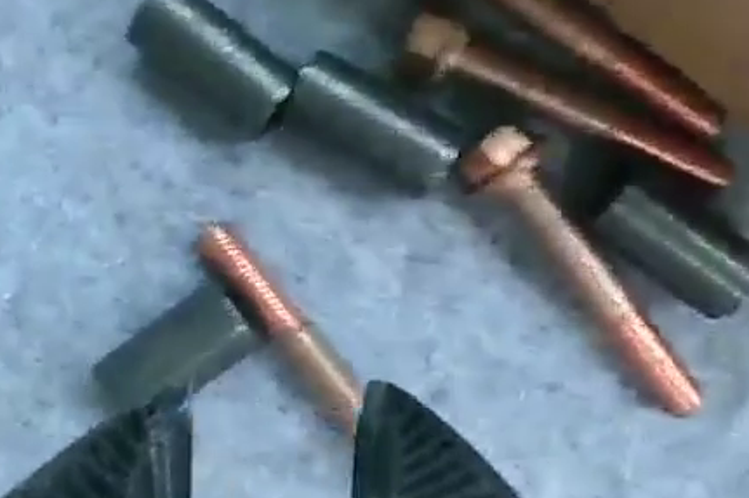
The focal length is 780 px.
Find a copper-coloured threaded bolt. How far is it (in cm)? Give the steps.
Position in the image: (501, 165)
Edges: (483, 145), (698, 388)
Size in the image = √((698 - 483)² + (388 - 145)²) = 324 px
Physical size ≈ 7.2 cm
Depth = focal length × physical size / size in the image = 780 × 7.2 / 324 = 17.3 cm
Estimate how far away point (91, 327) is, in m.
0.186
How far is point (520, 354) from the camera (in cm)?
18.0
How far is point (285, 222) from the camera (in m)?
0.182
